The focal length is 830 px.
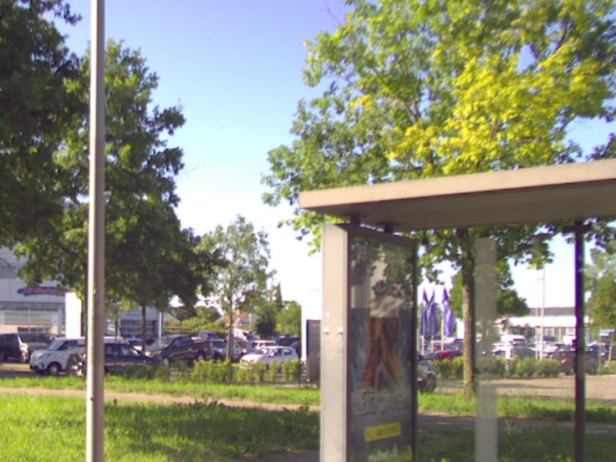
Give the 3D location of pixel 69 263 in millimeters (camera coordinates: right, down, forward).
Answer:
(-6978, 875, 24007)

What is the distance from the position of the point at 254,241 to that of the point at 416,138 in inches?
657

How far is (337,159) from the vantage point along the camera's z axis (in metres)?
18.8

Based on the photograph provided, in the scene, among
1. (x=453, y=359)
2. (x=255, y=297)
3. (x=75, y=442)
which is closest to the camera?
(x=75, y=442)

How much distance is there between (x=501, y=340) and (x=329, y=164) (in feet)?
33.1

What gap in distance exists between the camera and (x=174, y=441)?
34.3 feet

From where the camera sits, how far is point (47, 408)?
1552 centimetres

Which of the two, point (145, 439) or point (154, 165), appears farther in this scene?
point (154, 165)

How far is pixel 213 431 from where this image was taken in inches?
475

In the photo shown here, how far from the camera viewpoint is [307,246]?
22438 millimetres

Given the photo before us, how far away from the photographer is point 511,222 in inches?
278

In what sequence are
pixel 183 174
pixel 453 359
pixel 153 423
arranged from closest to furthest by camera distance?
pixel 153 423
pixel 183 174
pixel 453 359

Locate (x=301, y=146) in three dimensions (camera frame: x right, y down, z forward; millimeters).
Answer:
(-218, -1782, 19042)

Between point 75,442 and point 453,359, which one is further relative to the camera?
point 453,359

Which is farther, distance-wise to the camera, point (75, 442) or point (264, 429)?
point (264, 429)

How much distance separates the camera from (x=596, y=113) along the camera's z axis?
17710mm

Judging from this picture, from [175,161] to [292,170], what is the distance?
31.4 feet

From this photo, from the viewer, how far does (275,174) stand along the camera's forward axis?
62.8 ft

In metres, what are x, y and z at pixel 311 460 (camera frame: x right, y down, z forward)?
(0.05, 2.78, 10.48)

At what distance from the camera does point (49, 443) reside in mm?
10209

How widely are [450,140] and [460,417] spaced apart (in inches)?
251

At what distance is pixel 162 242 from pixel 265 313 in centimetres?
1156

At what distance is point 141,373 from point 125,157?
8.57 m
